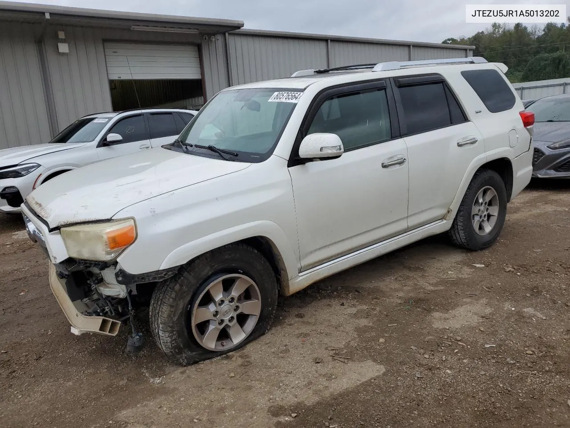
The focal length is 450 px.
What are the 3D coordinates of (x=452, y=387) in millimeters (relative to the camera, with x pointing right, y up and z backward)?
(1004, -1036, -2717)

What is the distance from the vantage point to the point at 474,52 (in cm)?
6234

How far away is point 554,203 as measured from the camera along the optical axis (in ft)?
23.1

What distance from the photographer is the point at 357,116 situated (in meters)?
3.78

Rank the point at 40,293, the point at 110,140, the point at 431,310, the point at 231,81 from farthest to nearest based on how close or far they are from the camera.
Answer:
the point at 231,81, the point at 110,140, the point at 40,293, the point at 431,310

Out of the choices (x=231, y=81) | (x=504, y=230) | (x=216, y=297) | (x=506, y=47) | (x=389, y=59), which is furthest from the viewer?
(x=506, y=47)

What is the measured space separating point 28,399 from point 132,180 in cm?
151

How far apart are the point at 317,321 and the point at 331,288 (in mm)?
648

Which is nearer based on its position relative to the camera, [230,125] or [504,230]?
[230,125]

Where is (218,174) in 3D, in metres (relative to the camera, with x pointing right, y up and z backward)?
(-0.45, 0.27, -3.06)

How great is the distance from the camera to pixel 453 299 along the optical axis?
12.7ft

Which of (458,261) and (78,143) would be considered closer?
(458,261)

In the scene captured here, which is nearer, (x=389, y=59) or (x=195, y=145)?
(x=195, y=145)

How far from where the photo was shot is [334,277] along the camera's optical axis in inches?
175

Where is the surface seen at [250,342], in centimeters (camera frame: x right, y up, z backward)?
(-25, -93, -330)

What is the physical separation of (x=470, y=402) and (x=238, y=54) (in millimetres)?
12579

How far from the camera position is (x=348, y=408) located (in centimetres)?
258

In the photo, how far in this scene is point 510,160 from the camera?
4.88m

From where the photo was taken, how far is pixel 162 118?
829 cm

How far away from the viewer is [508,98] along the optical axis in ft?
16.3

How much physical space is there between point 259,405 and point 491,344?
1.67 m

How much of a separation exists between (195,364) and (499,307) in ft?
8.03

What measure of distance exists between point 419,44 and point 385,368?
1832 centimetres
